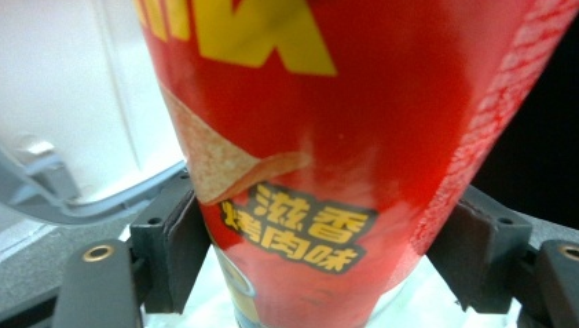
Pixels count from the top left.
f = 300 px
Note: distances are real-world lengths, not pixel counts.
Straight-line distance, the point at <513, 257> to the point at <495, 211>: 1 cm.
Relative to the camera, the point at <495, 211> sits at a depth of 7 cm.
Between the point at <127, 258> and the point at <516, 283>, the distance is 9 cm.
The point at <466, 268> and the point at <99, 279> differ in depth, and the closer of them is the point at <99, 279>.
